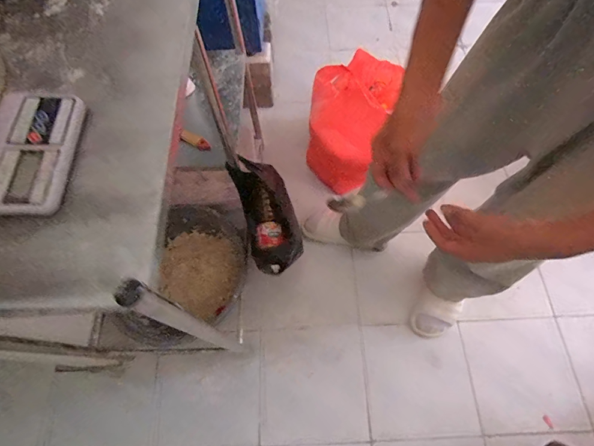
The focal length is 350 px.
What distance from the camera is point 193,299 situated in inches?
39.41

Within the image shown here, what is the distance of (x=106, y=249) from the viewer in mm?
338

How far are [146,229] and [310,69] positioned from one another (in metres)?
1.795

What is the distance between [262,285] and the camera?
109.4 cm

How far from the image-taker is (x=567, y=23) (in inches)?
17.51

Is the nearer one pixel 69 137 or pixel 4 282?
pixel 4 282

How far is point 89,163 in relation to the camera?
0.382 m

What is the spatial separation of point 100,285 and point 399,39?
1.712 meters

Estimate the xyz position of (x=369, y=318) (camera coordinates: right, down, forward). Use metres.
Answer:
(0.229, 0.301, 1.082)

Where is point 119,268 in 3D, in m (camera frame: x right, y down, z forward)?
(-0.166, 0.043, 0.327)

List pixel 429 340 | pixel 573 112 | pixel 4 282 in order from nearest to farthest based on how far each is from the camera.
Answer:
pixel 4 282 → pixel 573 112 → pixel 429 340

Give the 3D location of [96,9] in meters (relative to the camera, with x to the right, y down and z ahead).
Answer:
(-0.290, -0.308, 0.505)

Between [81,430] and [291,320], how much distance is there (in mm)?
647

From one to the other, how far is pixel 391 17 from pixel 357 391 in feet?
5.507

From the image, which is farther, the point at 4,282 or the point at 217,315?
the point at 217,315

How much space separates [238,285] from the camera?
3.501 feet

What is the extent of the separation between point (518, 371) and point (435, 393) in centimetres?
26.1

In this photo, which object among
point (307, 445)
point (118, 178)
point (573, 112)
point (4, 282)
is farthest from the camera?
point (307, 445)

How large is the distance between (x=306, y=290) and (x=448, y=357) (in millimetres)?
477

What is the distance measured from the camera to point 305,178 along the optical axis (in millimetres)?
1629

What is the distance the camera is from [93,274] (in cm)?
32.6

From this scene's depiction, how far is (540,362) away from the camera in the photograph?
1.033 m

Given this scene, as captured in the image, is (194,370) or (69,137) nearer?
(69,137)
